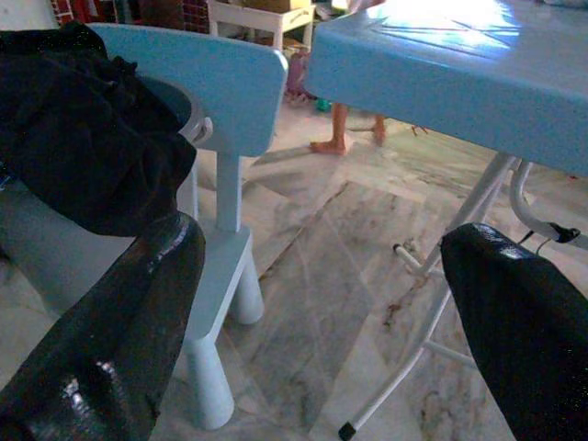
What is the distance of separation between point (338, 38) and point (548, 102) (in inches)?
5.30

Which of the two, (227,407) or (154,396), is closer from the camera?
(154,396)

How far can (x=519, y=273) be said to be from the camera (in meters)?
0.072

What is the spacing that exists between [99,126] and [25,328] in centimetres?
75.9

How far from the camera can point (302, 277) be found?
3.431 ft

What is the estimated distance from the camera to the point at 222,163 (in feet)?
2.203

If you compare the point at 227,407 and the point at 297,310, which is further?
the point at 297,310

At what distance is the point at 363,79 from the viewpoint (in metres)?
0.252

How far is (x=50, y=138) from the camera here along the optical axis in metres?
0.330

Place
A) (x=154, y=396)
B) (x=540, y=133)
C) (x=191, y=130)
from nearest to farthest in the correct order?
(x=154, y=396) < (x=540, y=133) < (x=191, y=130)

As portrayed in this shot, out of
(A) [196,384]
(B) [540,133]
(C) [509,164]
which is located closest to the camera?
(B) [540,133]

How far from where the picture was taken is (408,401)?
2.682 feet

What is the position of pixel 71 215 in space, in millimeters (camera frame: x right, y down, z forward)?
(-205, -4, 333)

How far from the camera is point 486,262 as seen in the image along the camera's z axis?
0.081 meters

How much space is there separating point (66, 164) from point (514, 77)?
35.5 centimetres

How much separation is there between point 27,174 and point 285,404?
2.243ft

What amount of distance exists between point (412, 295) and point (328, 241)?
0.974 feet

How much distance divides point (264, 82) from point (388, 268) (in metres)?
0.711

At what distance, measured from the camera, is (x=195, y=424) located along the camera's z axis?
2.439 ft

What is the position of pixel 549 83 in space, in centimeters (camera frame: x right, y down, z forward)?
(14.7, -7.8, 21.0)

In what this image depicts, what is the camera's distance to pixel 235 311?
0.886 meters

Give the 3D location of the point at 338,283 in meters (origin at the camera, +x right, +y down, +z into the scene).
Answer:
(0.123, 0.182, 1.042)

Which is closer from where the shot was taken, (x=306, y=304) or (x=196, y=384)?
(x=196, y=384)
